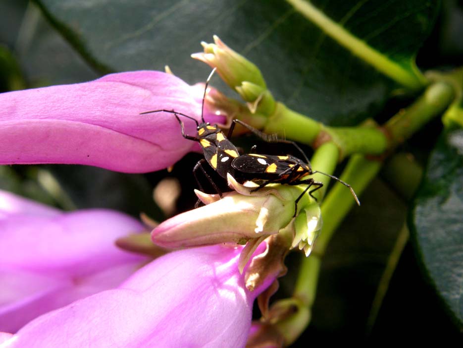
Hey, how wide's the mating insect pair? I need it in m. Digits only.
0.01

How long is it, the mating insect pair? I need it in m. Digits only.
0.03

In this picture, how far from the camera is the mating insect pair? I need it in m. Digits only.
0.13

